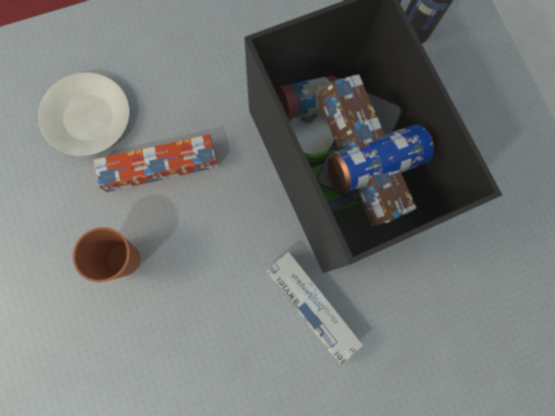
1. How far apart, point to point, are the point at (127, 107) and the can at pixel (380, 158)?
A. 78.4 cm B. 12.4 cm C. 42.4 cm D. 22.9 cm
C. 42.4 cm
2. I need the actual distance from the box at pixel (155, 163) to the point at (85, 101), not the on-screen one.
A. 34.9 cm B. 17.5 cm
B. 17.5 cm
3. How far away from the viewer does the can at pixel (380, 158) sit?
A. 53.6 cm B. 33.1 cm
A. 53.6 cm
